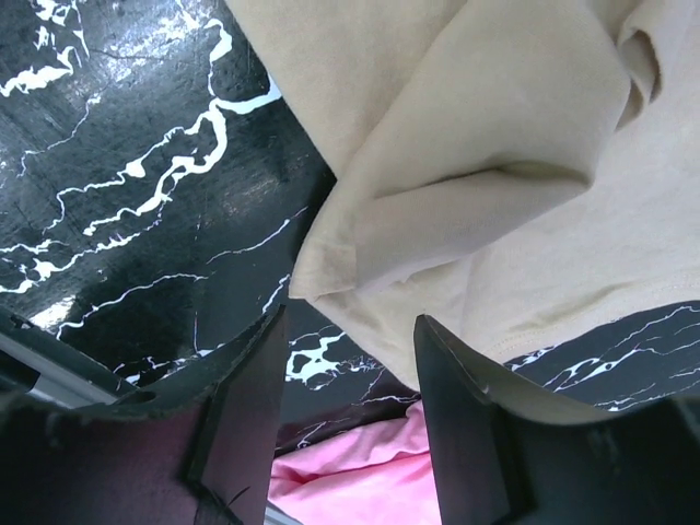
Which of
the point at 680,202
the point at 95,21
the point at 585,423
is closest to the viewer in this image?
the point at 585,423

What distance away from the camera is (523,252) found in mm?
214

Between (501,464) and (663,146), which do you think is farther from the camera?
(663,146)

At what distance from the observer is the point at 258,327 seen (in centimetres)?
12.6

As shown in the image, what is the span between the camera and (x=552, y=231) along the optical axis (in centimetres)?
20.7

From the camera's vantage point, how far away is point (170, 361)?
9.32 inches

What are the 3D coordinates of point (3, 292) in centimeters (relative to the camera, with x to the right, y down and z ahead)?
(-16.0, 1.1, 19.3)

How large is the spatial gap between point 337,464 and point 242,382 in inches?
9.60

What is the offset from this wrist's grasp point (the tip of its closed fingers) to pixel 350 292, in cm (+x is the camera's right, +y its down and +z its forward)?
(0.0, -0.8, 5.0)

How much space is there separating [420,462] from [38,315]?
0.785ft

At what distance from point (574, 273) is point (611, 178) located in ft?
0.189

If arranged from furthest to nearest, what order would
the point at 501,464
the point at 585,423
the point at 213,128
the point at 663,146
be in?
the point at 663,146 → the point at 213,128 → the point at 501,464 → the point at 585,423

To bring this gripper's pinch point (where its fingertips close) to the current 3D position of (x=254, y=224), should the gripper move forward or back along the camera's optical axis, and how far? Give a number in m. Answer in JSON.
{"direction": "forward", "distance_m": 0.037}

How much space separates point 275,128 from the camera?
0.161 m

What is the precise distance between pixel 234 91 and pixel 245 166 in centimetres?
2.9

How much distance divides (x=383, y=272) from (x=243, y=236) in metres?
0.064

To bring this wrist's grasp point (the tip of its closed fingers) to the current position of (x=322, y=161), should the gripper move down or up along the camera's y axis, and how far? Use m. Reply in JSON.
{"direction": "up", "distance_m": 0.062}

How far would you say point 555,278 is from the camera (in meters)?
0.228

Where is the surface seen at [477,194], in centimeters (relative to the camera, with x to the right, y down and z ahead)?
(4.6, -2.7, 16.0)

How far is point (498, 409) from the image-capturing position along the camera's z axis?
0.070m

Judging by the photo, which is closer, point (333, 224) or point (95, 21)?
point (95, 21)

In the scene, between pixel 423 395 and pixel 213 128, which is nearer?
pixel 423 395

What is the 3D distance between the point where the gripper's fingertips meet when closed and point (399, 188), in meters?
0.057

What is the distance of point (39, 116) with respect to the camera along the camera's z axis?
14.7cm

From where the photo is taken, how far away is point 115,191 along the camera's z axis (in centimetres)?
16.9

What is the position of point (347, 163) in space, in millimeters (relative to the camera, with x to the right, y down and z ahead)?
(-3, -40, 166)

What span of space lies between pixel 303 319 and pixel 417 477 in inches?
5.87
